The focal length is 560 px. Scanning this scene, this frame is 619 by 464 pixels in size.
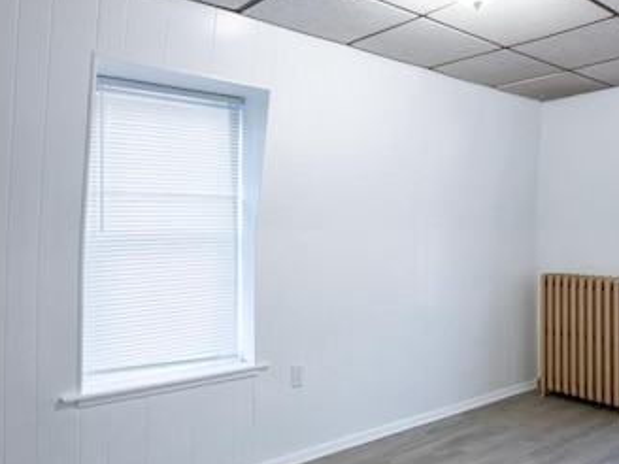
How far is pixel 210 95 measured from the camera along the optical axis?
344 centimetres

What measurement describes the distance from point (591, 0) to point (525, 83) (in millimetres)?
1624

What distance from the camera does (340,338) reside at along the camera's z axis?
367 cm

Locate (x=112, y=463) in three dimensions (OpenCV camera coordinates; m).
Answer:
(-0.94, 1.14, 2.92)

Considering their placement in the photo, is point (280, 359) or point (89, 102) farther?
point (280, 359)

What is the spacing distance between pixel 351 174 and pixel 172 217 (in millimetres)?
1136

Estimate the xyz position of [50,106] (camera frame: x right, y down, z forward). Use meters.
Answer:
(-1.15, -0.57, 2.76)

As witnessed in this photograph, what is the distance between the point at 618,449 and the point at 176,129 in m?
3.43

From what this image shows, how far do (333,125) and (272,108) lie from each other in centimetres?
43

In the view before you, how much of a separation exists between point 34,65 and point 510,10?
2.30m

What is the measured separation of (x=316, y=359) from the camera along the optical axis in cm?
357

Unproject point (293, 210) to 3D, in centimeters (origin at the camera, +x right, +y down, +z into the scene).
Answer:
(-8, -13, 347)

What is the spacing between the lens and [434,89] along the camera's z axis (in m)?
4.04

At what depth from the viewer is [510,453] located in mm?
3438

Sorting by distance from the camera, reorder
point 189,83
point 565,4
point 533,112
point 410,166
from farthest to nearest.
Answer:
point 533,112 > point 410,166 > point 189,83 > point 565,4

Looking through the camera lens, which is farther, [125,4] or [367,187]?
[367,187]

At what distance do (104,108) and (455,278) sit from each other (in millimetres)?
2666

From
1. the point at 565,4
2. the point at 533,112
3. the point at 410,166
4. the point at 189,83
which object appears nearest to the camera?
the point at 565,4

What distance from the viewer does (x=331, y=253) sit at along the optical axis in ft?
11.9

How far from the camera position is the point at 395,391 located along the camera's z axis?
3.93m

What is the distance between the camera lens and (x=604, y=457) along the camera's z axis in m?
3.29

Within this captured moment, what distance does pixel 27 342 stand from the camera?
9.01 feet
